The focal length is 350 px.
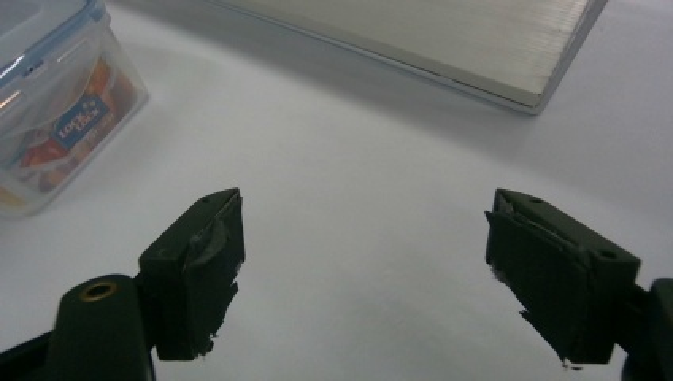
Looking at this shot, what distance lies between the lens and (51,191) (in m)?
0.198

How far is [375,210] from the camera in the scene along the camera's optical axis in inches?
7.18

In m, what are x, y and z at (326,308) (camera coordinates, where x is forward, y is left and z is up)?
(0.157, 0.004, -0.054)

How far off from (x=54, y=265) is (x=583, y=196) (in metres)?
0.276

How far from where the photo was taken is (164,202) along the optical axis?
0.195m

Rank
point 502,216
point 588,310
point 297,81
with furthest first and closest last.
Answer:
point 297,81, point 502,216, point 588,310

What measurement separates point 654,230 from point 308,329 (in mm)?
171

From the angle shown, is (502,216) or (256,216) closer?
(502,216)

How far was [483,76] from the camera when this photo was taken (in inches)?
8.17

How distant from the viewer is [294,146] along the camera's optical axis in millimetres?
210

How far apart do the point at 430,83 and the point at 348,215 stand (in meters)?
0.112

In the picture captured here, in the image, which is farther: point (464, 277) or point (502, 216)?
point (464, 277)

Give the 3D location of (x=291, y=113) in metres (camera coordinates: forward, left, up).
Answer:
(0.225, 0.029, 0.050)

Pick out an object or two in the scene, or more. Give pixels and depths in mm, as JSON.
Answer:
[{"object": "box", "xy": [54, 102], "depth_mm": 182}]

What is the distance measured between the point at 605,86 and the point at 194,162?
10.25 inches

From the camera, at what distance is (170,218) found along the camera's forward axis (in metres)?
0.189

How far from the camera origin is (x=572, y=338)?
68 millimetres

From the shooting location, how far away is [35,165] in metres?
0.186
